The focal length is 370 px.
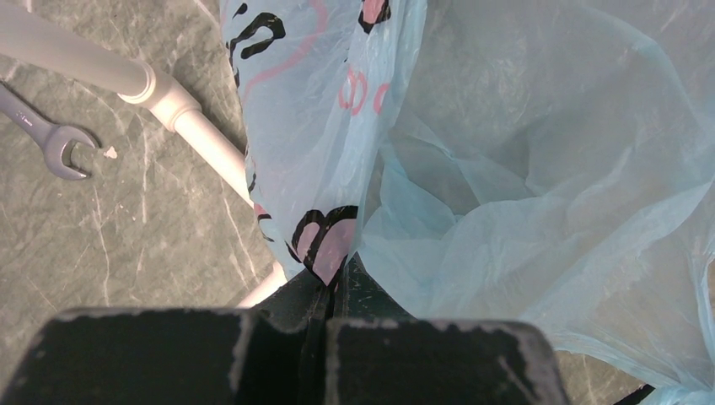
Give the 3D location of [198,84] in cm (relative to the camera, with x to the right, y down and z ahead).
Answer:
(-13.7, -10.4, 31.5)

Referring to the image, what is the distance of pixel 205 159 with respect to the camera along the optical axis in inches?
11.62

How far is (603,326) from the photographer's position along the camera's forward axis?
0.947 ft

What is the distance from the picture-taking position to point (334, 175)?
0.384 ft

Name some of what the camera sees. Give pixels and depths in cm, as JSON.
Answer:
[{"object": "plastic bag", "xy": [505, 168], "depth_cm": 29.9}, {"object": "wrench", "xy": [52, 143], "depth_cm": 32.1}]

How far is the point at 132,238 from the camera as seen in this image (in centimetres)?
32.6

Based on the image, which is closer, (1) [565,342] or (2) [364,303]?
(2) [364,303]

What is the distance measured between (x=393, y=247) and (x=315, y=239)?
7.23 inches

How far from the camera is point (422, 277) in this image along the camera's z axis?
28.6 cm

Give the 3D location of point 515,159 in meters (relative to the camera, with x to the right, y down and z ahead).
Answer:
(0.131, -0.038, 0.299)

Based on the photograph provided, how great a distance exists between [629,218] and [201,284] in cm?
36.3

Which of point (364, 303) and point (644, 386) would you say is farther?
point (644, 386)

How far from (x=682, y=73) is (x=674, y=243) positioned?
135 millimetres

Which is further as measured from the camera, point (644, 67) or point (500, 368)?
point (644, 67)

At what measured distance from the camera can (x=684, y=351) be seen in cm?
28.5

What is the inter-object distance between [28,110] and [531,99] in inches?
17.24

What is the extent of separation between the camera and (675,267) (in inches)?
11.28

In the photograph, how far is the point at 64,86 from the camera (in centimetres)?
32.4
